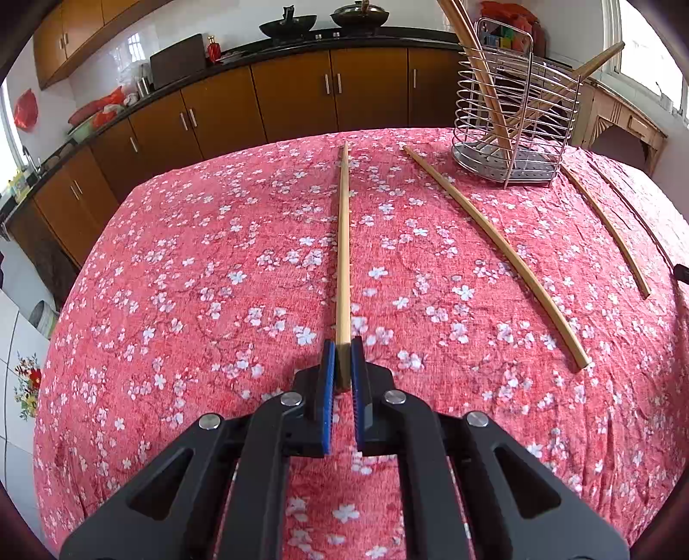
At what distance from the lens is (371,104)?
1108 mm

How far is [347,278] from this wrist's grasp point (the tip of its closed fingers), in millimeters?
40

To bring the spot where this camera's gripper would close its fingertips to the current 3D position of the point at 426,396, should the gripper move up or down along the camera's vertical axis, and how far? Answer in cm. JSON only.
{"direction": "down", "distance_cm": 1.8}

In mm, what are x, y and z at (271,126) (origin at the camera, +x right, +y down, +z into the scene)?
(-360, -769, 1136)

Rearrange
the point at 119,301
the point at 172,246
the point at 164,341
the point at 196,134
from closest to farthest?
the point at 164,341 < the point at 119,301 < the point at 172,246 < the point at 196,134

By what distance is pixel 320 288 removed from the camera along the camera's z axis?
153mm

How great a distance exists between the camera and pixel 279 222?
196 mm

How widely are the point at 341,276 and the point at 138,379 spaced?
5.66 inches

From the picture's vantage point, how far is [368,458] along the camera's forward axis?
0.09 metres

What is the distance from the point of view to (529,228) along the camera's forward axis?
17.2cm

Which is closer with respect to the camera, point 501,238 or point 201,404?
point 201,404

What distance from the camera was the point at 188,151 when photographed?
44.76 inches

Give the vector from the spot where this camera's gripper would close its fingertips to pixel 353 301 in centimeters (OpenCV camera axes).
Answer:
(0.5, -2.3, 1.5)

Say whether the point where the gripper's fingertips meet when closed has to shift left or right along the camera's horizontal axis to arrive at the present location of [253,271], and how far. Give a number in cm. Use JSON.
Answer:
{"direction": "left", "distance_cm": 5.8}

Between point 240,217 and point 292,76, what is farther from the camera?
point 292,76

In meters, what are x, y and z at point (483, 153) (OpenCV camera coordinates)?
(0.145, -0.131, 0.225)

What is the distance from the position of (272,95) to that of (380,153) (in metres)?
1.12

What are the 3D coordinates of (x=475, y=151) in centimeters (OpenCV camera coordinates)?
(13.9, -13.6, 23.2)

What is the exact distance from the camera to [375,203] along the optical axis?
0.662 feet

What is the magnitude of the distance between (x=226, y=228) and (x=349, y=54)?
3.978ft

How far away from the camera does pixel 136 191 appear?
0.28m

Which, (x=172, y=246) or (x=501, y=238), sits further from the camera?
(x=172, y=246)

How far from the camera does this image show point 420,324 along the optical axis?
133mm

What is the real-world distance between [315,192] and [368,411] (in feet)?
0.62

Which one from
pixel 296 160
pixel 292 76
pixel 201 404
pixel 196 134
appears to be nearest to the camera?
pixel 201 404

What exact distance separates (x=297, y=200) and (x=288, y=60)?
1161 millimetres

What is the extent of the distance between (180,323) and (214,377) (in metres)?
0.05
